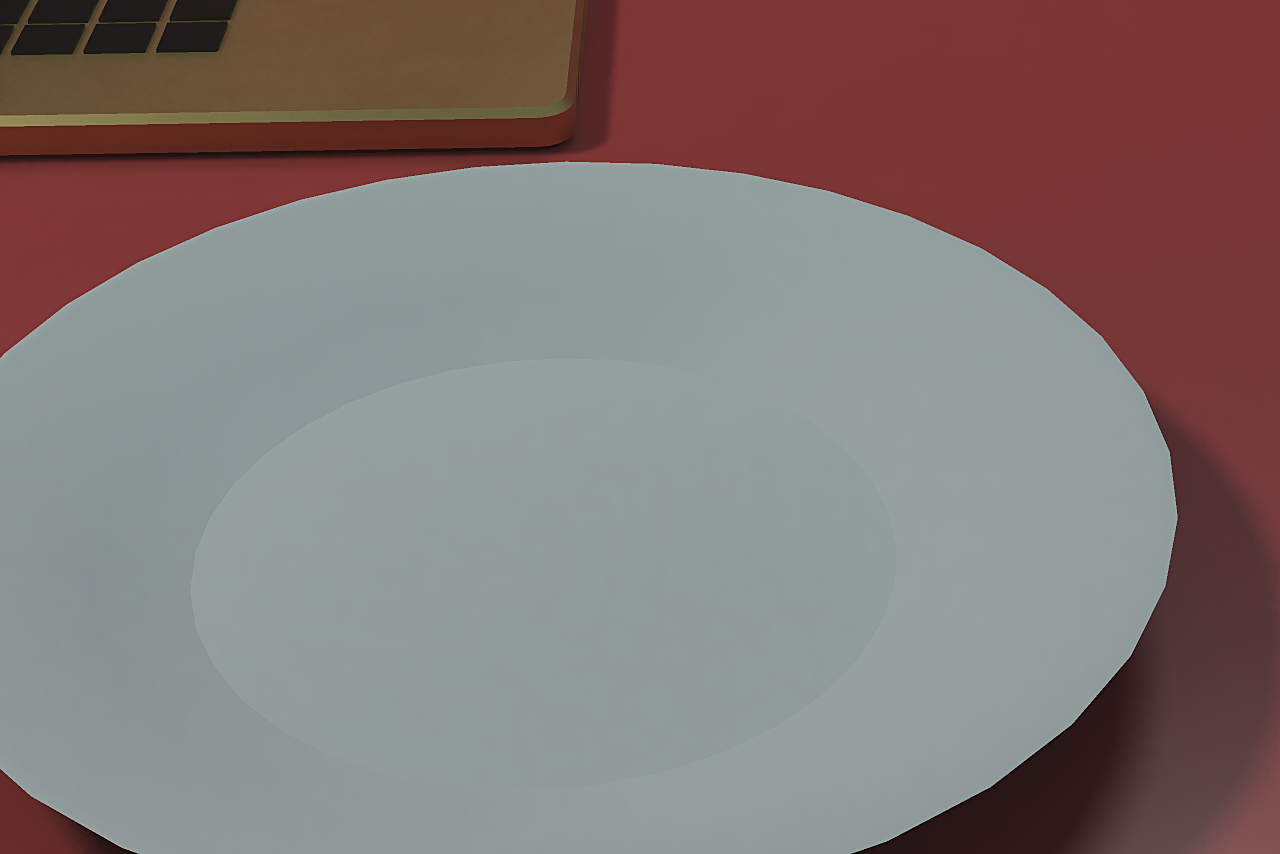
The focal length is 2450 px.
(1) For this image, determine the depth of the spot at pixel [755, 548]. Report lengths in cm. Answer in a sentence.
Solution: I'd say 46.4 centimetres.
(2) I need the depth offset of the spot at pixel [255, 197] relative to the plate at pixel [562, 524], please. Report lengths in cm. Answer in a sentence.
Solution: I'd say 12.0 centimetres.
(3) The spot at pixel [526, 730] — depth, in cm? Tell me briefly.
Solution: 42.4 centimetres from the camera.
(4) How far back from the lens is the spot at pixel [605, 0], in cm? Tell me briefly.
Solution: Close to 68.0 centimetres.
(5) Quick sanity check: the spot at pixel [534, 473] more than 80 centimetres out from the camera?
Solution: No
(6) distance from camera to the spot at pixel [777, 713], in cm? Answer in a sentence.
Solution: I'd say 42.5 centimetres.
(7) Checking: how far is the spot at pixel [20, 306] from my camera right now, in cm? Answer in a sentence.
Solution: It's about 55.4 centimetres away.
